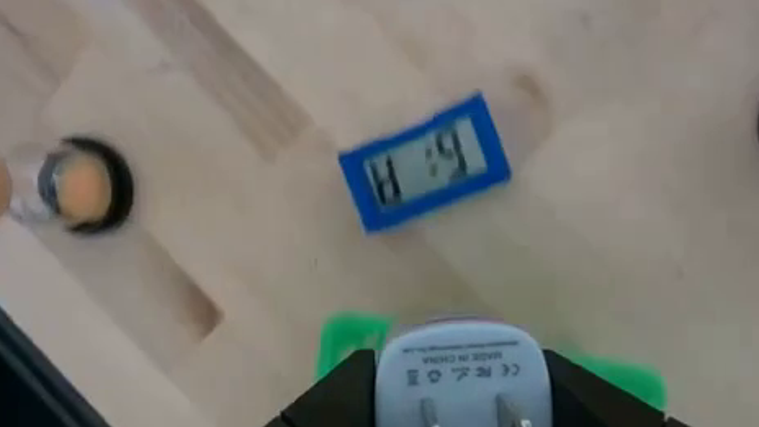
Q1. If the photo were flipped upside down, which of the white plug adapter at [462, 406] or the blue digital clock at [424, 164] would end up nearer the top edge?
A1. the white plug adapter

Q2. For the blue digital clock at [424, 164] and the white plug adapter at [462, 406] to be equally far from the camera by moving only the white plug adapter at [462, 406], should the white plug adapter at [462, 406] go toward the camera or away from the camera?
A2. away from the camera

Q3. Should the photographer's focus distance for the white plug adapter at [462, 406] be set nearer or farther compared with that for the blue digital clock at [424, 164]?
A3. nearer

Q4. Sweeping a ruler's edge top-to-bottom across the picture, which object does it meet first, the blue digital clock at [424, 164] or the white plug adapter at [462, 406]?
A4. the blue digital clock

